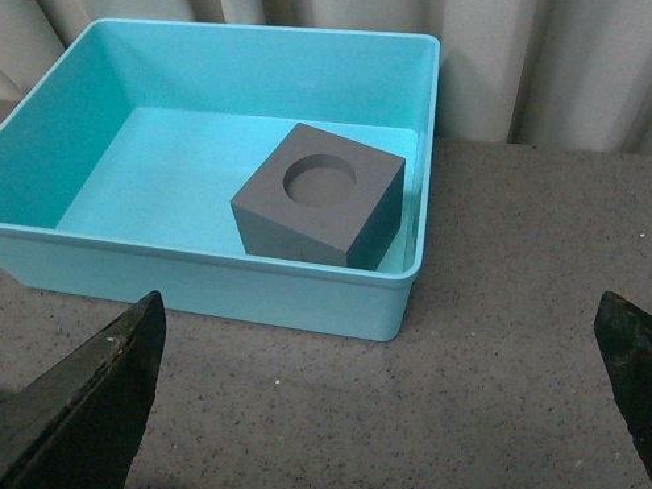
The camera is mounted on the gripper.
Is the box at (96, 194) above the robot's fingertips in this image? yes
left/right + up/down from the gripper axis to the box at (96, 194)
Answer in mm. 218 to the left / 173 down
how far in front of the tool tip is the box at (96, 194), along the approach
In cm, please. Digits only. 33.1
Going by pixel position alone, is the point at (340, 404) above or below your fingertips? below
